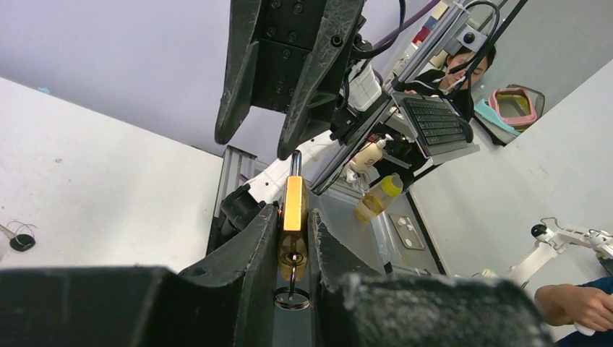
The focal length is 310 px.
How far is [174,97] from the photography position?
791 mm

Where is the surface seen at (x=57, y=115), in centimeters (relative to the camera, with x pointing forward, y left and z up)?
(67.6, 54.1, 13.6)

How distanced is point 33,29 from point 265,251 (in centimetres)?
86.7

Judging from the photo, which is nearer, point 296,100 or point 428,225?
point 296,100

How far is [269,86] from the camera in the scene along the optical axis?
231 millimetres

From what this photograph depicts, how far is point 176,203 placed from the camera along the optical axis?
683mm

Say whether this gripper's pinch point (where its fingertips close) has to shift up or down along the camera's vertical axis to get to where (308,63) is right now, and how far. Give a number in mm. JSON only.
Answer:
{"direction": "up", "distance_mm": 84}

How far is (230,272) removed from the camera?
0.073 metres

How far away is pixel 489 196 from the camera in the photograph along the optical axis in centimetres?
233.8

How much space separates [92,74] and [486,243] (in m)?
2.452

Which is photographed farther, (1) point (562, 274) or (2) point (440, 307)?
(1) point (562, 274)

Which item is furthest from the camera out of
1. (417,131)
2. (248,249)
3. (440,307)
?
(417,131)

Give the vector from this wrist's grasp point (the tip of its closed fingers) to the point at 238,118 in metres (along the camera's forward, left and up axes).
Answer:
(0.044, 0.036, 0.053)

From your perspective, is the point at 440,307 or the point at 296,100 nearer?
the point at 440,307

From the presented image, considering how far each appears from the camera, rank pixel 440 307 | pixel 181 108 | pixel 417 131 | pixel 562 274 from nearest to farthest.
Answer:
pixel 440 307 < pixel 417 131 < pixel 181 108 < pixel 562 274

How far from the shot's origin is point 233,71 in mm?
180

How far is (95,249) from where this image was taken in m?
0.534

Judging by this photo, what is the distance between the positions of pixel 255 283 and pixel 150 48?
2.574ft

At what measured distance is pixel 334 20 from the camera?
188 mm

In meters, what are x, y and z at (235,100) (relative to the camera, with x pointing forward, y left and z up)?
(0.178, 0.039, 0.044)

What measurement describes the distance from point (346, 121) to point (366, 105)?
0.047 metres

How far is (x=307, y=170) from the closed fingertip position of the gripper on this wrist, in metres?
0.817

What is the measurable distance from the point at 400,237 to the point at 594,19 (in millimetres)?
2001

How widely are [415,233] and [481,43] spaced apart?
87.86 inches

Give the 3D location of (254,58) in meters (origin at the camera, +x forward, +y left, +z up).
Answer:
(0.197, 0.032, 0.075)

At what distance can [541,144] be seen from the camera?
214.5 centimetres

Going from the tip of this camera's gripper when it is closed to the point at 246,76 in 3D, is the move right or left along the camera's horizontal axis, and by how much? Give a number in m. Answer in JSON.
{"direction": "left", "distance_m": 0.030}
